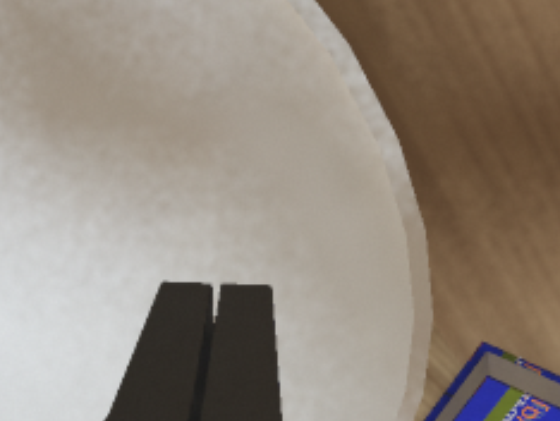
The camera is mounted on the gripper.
distance between the surface at 503,25 and the surface at 147,199	8.6 cm
depth of the surface at 147,199	20.5 cm
distance from camera to the surface at 498,135	19.3 cm
the surface at 94,400 depth estimate	22.3 cm
